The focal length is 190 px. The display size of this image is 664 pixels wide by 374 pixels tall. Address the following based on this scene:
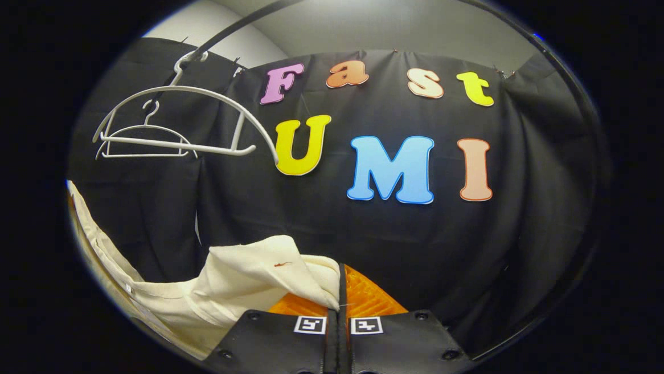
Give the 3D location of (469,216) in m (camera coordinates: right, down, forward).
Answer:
(0.590, 0.143, 0.613)

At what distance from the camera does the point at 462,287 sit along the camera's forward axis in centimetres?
58.7

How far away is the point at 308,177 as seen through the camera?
2.690 ft

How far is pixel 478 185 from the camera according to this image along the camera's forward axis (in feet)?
1.999

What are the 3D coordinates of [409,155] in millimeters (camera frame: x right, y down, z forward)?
(325, -151, 707)

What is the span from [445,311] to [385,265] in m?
0.510

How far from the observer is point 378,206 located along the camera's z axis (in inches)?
28.89

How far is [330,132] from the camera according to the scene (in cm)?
80.8

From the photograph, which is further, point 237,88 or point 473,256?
point 237,88

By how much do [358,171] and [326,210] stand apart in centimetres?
23.5

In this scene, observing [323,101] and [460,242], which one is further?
[323,101]

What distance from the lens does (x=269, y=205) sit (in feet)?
2.808

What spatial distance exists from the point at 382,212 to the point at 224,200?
32.99 inches

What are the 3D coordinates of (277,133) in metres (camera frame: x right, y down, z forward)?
(-0.285, -0.315, 0.888)

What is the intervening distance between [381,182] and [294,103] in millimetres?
645

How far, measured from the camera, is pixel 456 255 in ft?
2.024

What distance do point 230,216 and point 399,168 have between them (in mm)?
902

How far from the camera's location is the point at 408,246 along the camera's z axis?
2.260ft

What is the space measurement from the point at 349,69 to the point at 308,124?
1.414ft

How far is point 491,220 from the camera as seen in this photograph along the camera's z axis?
22.55 inches

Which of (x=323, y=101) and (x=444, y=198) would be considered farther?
(x=323, y=101)
